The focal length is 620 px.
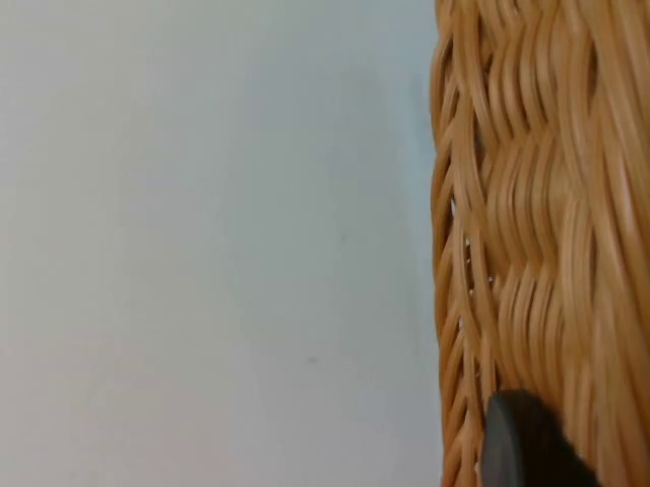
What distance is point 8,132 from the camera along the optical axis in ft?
0.95

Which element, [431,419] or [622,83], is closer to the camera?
[622,83]

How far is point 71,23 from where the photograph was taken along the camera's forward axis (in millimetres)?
314

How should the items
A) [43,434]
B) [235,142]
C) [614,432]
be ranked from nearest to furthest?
[614,432], [43,434], [235,142]

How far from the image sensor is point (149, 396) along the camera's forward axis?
0.29 metres

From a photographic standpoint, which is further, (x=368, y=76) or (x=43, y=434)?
(x=368, y=76)

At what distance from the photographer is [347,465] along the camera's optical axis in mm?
326

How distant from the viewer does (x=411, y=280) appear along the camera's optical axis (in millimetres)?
369

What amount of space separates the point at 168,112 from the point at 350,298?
140 mm

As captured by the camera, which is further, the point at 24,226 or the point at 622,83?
the point at 24,226

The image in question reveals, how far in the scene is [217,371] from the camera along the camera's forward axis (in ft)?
1.01

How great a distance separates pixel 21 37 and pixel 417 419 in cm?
28.3

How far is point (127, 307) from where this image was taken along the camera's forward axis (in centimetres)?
29.5

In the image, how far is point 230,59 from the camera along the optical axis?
0.35 metres

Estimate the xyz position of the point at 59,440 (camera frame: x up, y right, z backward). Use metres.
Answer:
(-0.080, -0.116, -0.271)

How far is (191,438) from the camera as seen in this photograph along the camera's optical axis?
0.966ft

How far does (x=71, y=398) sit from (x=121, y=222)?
84 mm

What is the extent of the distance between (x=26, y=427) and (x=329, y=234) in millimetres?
176

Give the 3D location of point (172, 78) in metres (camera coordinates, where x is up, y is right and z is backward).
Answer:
(0.093, -0.083, -0.331)

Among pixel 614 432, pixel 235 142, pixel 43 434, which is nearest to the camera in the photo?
pixel 614 432

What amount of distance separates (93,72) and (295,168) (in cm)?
11.3

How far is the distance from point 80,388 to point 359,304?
0.488 feet

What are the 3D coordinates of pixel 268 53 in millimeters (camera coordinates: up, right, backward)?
(116, -35, -361)
